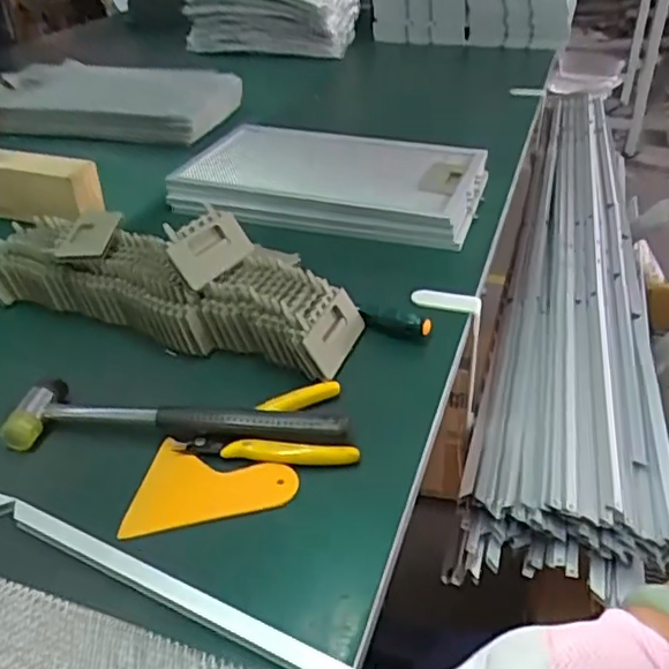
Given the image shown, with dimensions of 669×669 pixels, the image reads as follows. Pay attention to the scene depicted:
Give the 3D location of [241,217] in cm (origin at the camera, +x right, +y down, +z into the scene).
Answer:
(-10.4, -13.2, 76.6)

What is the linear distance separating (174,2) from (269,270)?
1117 millimetres

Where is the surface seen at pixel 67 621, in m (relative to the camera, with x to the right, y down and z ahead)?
(-0.138, 0.148, 0.351)

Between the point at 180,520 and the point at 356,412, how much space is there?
0.147m

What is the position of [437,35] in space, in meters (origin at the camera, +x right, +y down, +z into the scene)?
(0.207, -0.602, 1.370)

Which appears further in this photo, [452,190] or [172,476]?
[452,190]

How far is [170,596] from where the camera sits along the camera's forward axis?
14.54 inches

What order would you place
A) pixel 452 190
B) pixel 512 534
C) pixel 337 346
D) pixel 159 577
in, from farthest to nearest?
pixel 452 190 → pixel 512 534 → pixel 337 346 → pixel 159 577

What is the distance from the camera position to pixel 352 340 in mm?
563

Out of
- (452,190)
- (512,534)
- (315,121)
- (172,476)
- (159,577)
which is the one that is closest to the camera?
(159,577)

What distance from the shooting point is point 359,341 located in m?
0.559

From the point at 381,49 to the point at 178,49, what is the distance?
48.0 cm

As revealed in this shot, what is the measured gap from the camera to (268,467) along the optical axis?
0.451 metres

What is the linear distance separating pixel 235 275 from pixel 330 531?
0.812 feet

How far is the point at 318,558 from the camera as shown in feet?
1.294

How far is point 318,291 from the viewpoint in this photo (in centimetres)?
55.4

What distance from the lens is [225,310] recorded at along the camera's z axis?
1.782 ft

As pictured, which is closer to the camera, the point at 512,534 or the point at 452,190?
the point at 512,534

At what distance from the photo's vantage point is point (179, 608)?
36.5cm

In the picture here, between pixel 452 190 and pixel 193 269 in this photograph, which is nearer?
pixel 193 269

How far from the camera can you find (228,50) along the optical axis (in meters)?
1.678

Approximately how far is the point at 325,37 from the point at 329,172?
58.5 centimetres

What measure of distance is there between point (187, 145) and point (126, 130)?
4.62 inches
